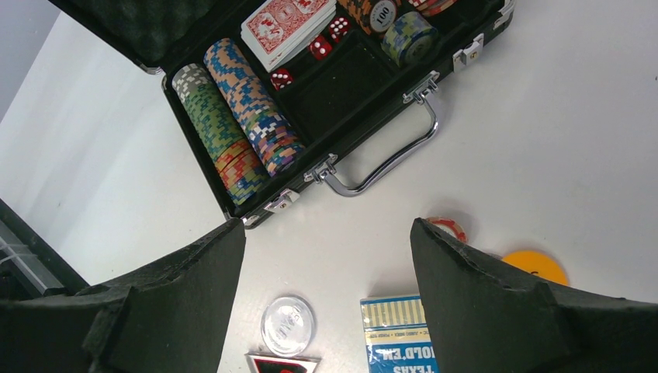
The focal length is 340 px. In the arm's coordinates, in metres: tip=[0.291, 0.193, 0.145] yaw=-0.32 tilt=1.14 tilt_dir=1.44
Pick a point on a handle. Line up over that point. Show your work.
Handle: pixel (421, 95)
Spot straight below the gripper: (393, 241)
Error right in the image ≈ 0.033 m
Error up in the image ≈ 0.111 m
Image right, in the arm's axes = (cos(yaw), sin(yaw)) = (cos(-0.32), sin(-0.32)) = (0.949, -0.315)
Image up, in the arm's axes = (-sin(yaw), cos(yaw)) = (0.315, 0.949)
Move = error right · image right + error up · image up = 0.033 · (0.949, -0.315) + 0.111 · (0.315, 0.949) = (0.066, 0.095) m
New position = tip + move = (0.291, 0.193) + (0.066, 0.095) = (0.357, 0.288) m
Length of the move = √(0.066² + 0.095²) = 0.116 m
Lined up already (within 0.02 m)? 0.116 ≥ 0.02, so no
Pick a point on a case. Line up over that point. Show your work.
Case: pixel (350, 91)
Spot straight below the gripper: (393, 241)
Error right in the image ≈ -0.033 m
Error up in the image ≈ 0.139 m
Image right, in the arm's axes = (cos(yaw), sin(yaw)) = (cos(-0.32), sin(-0.32)) = (0.949, -0.315)
Image up, in the arm's axes = (-sin(yaw), cos(yaw)) = (0.315, 0.949)
Move = error right · image right + error up · image up = -0.033 · (0.949, -0.315) + 0.139 · (0.315, 0.949) = (0.012, 0.142) m
New position = tip + move = (0.291, 0.193) + (0.012, 0.142) = (0.303, 0.335) m
Length of the move = √(0.012² + 0.142²) = 0.143 m
Lined up already (within 0.02 m)? 0.143 ≥ 0.02, so no
